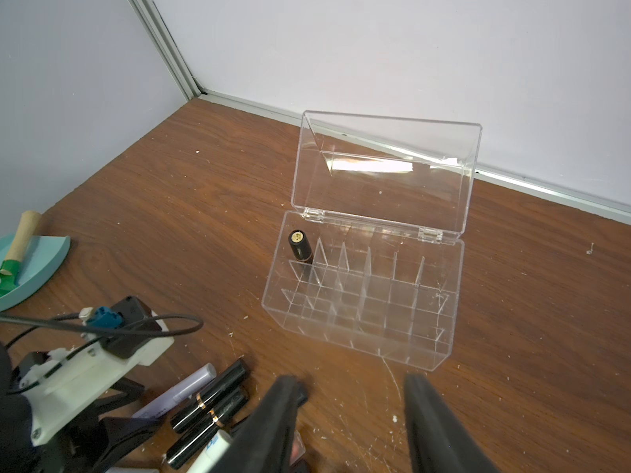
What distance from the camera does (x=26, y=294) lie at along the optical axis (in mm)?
425

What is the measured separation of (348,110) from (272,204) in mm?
213

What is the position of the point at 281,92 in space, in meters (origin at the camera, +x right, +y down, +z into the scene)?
(-0.066, -0.272, 0.542)

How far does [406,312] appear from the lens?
306 mm

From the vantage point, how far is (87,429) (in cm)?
22.6

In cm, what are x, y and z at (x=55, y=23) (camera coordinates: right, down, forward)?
(-43.5, -33.4, 48.4)

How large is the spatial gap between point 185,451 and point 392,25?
1.683 ft

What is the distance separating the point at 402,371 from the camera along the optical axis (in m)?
0.276

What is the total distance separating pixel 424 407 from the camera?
7.2 centimetres

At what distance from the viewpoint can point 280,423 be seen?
0.076m

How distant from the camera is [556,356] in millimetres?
255

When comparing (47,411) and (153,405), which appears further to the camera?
(153,405)

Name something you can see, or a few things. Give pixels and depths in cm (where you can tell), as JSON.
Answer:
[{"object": "lid", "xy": [381, 175]}, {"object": "organizer", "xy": [356, 340]}, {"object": "light-blue dustpan", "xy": [29, 278], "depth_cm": 42.7}]

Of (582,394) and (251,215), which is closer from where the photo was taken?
(582,394)

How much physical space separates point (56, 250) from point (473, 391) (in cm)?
61.8

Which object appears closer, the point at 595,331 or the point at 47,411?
the point at 47,411

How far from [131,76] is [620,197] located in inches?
34.73

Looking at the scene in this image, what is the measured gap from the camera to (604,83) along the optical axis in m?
0.257
